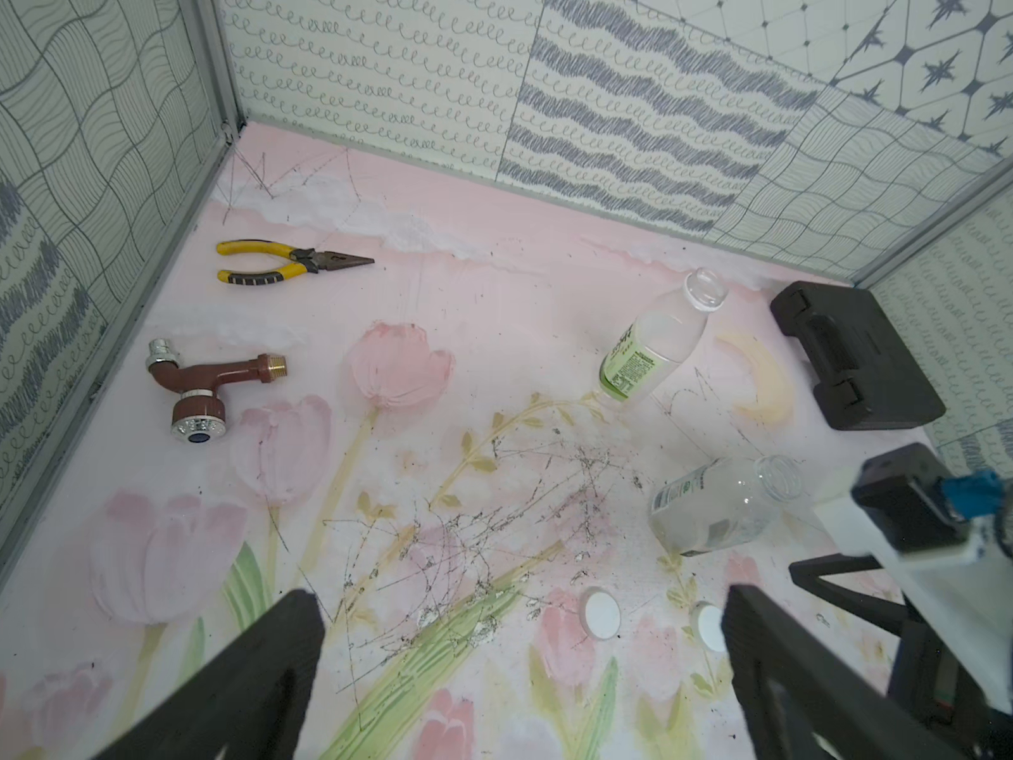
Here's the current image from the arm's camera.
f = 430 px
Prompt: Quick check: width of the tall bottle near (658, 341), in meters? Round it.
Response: Roughly 0.06 m.

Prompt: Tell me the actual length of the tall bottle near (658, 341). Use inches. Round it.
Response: It comes to about 7 in.

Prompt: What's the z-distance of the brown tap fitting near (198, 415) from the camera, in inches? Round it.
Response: Estimated at 14 in.

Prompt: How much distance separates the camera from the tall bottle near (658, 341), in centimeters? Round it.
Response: Roughly 43 cm from the viewpoint.

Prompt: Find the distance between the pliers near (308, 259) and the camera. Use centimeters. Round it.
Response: Somewhere near 50 cm.

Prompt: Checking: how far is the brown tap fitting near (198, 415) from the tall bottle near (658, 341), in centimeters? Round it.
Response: Around 42 cm, point to point.

